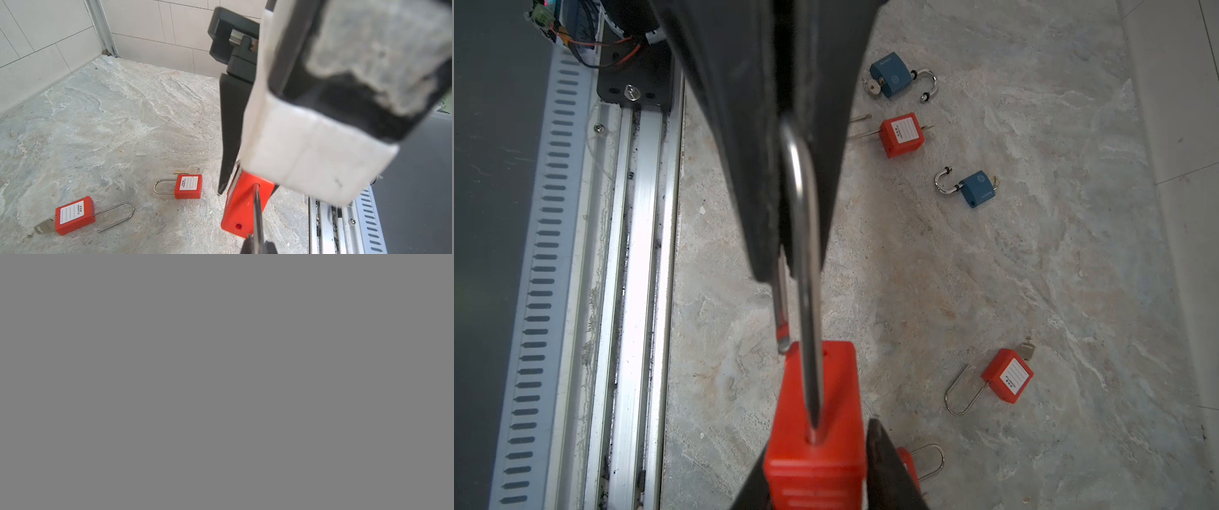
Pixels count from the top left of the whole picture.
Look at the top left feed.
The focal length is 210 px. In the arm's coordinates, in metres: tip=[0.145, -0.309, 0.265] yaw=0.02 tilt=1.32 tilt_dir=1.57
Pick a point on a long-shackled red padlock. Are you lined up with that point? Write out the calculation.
Long-shackled red padlock: at (75, 215)
Where the gripper would land, going straight down: (252, 249)
Error right in the image ≈ -0.263 m
Error up in the image ≈ 0.130 m
Image right, in the arm's axes = (cos(yaw), sin(yaw)) = (cos(0.02), sin(0.02)) = (1.000, 0.020)
Image up, in the arm's axes = (-sin(yaw), cos(yaw)) = (-0.020, 1.000)
Move = error right × image right + error up × image up = -0.263 × (1.000, 0.020) + 0.130 × (-0.020, 1.000) = (-0.266, 0.125) m
Target = tip + move = (0.145, -0.309) + (-0.266, 0.125) = (-0.121, -0.184) m
Distance to move = √((-0.266)² + 0.125²) = 0.294 m
Lined up (within 0.02 m)? 0.294 ≥ 0.02, so no
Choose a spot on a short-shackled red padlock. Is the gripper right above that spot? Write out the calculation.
Short-shackled red padlock: at (188, 186)
Where the gripper would land, going straight down: (252, 249)
Error right in the image ≈ -0.099 m
Error up in the image ≈ 0.187 m
Image right, in the arm's axes = (cos(yaw), sin(yaw)) = (cos(0.02), sin(0.02)) = (1.000, 0.020)
Image up, in the arm's axes = (-sin(yaw), cos(yaw)) = (-0.020, 1.000)
Move = error right × image right + error up × image up = -0.099 × (1.000, 0.020) + 0.187 × (-0.020, 1.000) = (-0.103, 0.185) m
Target = tip + move = (0.145, -0.309) + (-0.103, 0.185) = (0.042, -0.124) m
Distance to move = √((-0.103)² + 0.185²) = 0.212 m
Lined up (within 0.02 m)? 0.212 ≥ 0.02, so no
